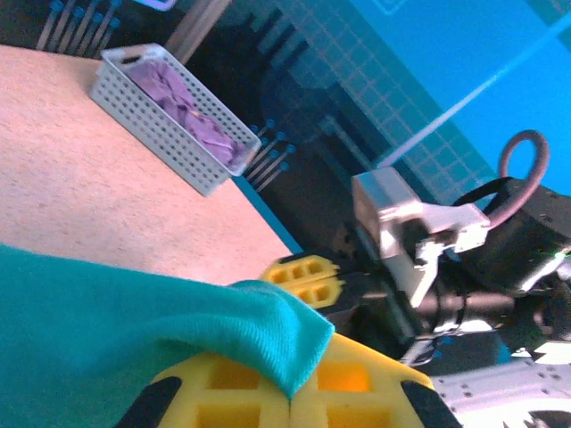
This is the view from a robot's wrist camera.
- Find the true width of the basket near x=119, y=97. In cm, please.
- 30 cm
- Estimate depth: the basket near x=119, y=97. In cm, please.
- 58 cm
